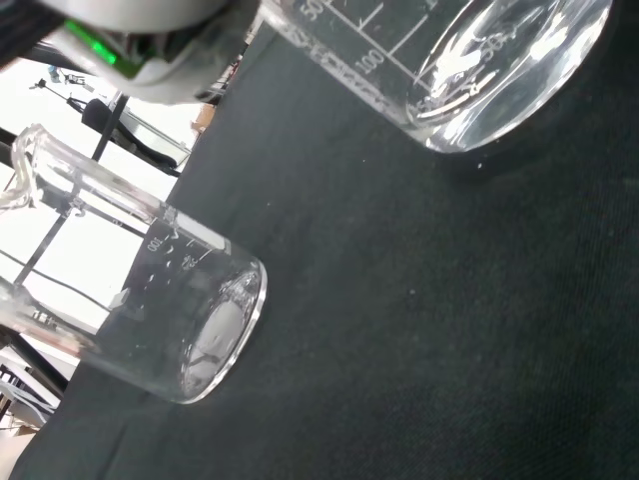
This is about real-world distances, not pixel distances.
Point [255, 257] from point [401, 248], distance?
About 9.5 cm
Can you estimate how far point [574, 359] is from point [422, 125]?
About 7.5 cm
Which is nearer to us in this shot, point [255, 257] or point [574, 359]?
Point [574, 359]
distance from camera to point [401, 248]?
About 16.3 cm
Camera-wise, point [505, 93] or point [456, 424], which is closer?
Point [456, 424]
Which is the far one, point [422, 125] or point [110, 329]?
Point [110, 329]
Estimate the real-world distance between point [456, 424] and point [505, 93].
About 7.7 cm
